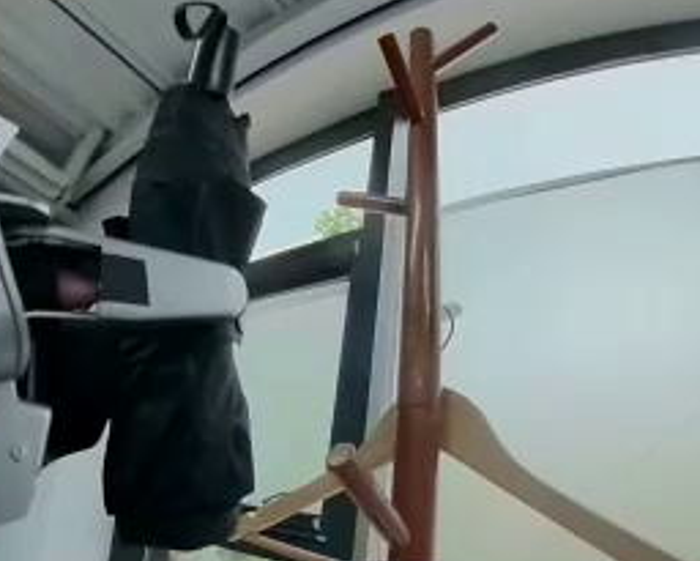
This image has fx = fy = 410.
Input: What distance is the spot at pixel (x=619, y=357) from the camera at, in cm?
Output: 75.3 centimetres
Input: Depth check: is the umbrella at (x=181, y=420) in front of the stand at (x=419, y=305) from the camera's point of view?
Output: yes
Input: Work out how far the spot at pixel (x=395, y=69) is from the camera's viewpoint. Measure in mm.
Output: 407 millimetres
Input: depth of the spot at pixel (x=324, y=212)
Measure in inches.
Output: 61.4 inches
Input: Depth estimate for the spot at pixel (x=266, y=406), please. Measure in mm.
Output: 1275 millimetres
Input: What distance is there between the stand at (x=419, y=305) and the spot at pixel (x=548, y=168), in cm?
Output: 100.3 centimetres
